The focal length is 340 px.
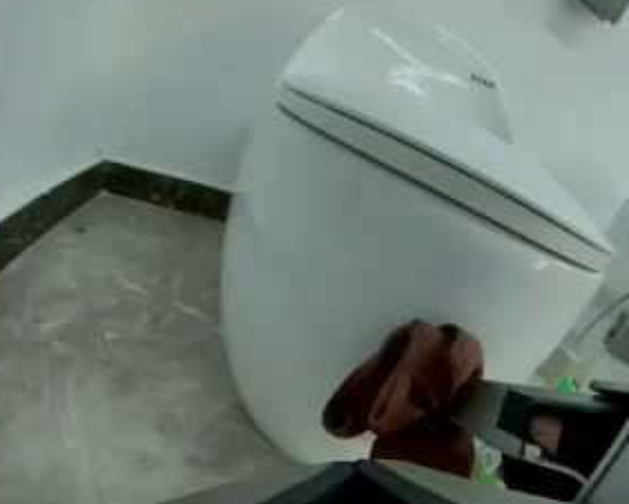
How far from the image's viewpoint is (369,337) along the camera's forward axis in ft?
0.708

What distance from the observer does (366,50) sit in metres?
0.517

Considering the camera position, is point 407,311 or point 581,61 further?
point 581,61

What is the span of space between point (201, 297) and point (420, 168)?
0.578 m

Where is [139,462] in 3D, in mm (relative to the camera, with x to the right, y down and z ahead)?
(-222, 250, 347)

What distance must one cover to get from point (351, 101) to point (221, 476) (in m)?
0.430

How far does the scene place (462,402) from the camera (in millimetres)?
158

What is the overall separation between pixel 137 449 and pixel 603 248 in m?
0.521

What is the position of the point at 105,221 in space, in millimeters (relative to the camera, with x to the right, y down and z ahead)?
(-517, -82, 785)

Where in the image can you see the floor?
[30, 364]

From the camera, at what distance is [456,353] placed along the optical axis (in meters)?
0.171

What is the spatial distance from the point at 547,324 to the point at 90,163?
3.304 feet

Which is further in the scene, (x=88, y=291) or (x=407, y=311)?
(x=88, y=291)

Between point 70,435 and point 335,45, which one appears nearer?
point 70,435

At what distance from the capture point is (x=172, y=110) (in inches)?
33.11

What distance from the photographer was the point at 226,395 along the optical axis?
476 millimetres

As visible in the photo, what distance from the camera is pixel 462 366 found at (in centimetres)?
16.8

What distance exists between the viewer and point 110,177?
0.896 metres
